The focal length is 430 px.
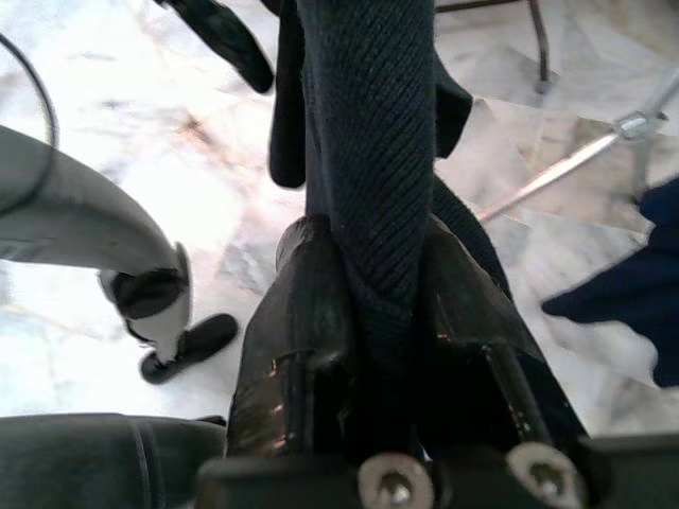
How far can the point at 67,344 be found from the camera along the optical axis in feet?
2.777

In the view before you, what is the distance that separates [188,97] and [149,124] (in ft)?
0.402

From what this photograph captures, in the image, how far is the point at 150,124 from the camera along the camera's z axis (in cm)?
105.8

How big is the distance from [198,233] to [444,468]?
37.25 inches

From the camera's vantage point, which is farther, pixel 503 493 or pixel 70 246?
pixel 70 246

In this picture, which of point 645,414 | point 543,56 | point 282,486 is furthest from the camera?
point 543,56

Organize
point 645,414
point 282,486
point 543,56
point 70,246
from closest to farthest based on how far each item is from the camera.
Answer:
point 282,486 → point 70,246 → point 645,414 → point 543,56

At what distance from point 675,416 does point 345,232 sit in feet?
3.585

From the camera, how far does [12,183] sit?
28.2cm

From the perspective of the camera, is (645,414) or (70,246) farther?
(645,414)

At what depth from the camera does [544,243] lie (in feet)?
3.174

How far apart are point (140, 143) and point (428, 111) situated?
1.116m

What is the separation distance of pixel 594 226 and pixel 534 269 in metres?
0.197

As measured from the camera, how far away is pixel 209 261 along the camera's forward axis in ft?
3.022

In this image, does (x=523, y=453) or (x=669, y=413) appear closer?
(x=523, y=453)

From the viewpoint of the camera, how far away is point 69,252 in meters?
0.354

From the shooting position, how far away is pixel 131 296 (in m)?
0.470

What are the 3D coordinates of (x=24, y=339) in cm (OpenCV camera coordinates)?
(-62.9, 18.8, 84.8)

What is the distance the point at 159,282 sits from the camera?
47.6cm

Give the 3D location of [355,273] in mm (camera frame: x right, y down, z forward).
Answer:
(2, 4, 64)

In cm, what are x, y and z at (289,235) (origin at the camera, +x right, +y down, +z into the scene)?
(-0.9, -0.2, 7.9)

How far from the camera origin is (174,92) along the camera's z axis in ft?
3.607

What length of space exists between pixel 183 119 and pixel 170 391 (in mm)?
651
